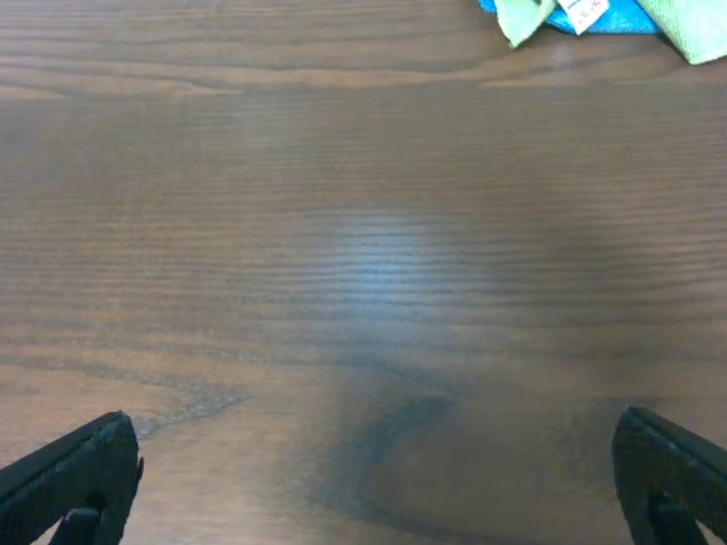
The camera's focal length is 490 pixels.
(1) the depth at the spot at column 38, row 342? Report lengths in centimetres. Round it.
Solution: 21 centimetres
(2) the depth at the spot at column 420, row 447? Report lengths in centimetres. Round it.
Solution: 18 centimetres
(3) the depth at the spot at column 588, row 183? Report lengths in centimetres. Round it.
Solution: 24 centimetres
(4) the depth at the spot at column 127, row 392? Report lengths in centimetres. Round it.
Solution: 20 centimetres
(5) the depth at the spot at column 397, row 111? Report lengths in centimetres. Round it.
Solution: 27 centimetres
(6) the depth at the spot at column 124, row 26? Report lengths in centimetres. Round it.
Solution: 33 centimetres
